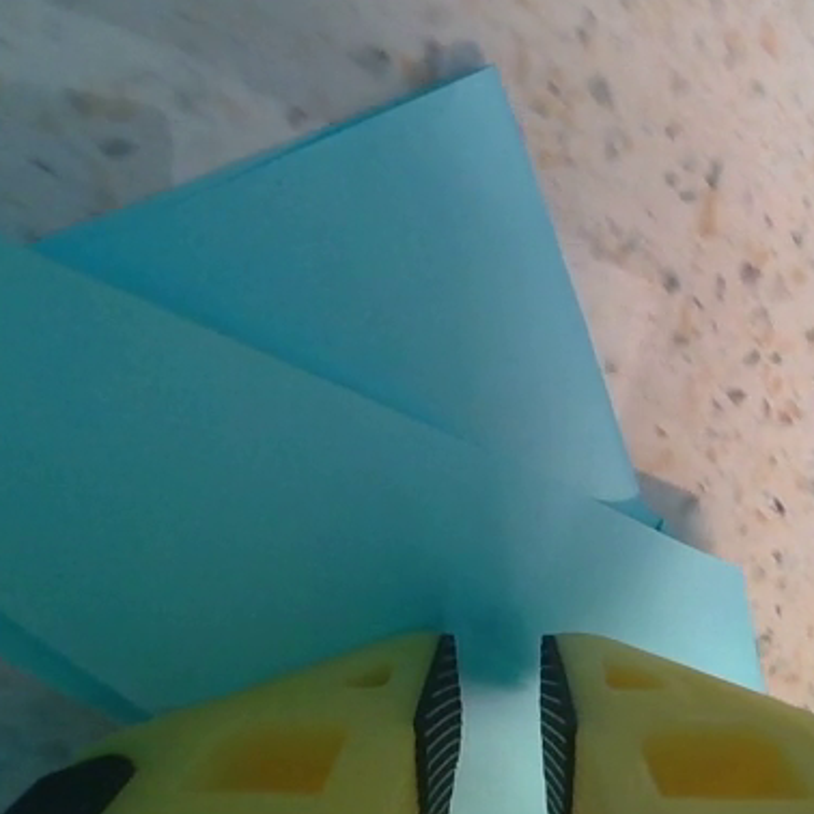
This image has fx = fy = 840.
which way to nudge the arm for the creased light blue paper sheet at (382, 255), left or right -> The creased light blue paper sheet at (382, 255)? left.
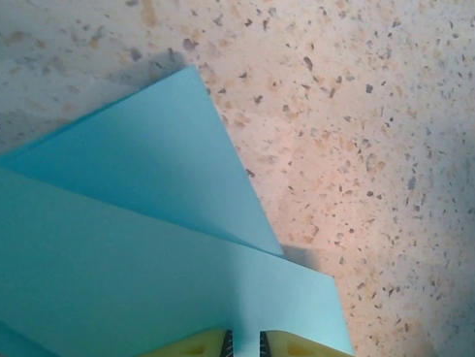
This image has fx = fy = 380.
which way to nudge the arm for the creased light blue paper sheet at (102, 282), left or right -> The creased light blue paper sheet at (102, 282)? left.
